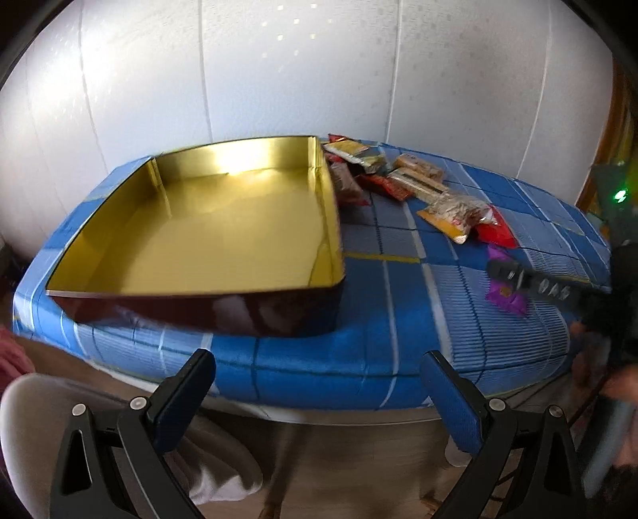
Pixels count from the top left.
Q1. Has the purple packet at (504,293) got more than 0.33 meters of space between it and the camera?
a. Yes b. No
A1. b

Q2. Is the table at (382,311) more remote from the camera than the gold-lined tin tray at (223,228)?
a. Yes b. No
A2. b

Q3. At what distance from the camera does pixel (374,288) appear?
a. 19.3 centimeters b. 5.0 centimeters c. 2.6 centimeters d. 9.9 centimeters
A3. a

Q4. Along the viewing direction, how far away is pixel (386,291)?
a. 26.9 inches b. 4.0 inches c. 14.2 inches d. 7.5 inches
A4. d

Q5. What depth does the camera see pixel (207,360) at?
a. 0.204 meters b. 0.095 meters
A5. b

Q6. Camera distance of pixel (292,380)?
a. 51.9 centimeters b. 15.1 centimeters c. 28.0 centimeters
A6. b

